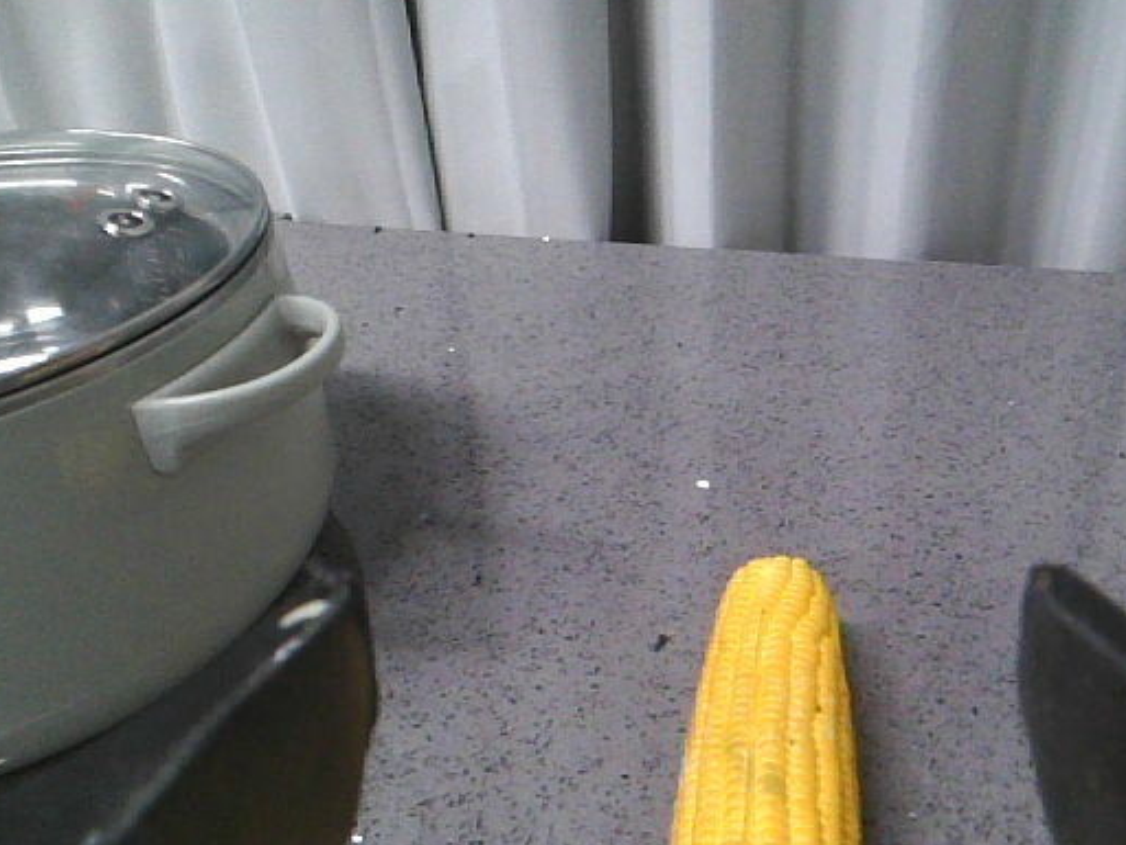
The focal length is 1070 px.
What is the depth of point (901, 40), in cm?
63.3
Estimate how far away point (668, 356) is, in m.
0.577
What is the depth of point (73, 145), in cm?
46.5
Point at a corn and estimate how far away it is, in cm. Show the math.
Location: (762, 745)
Edge pixels: (688, 726), (854, 726)
Size in the image = 854 - 688 = 166 px
True size ~ 4.9 cm
Distance = focal length * true size / size in the image = 1070 * 4.9 / 166 = 31.6 cm
